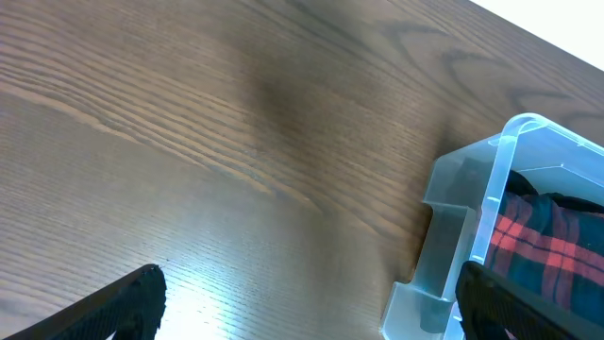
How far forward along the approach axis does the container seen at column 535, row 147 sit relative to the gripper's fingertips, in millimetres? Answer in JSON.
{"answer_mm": 210}
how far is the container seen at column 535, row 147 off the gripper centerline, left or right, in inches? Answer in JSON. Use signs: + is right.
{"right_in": 9.1}
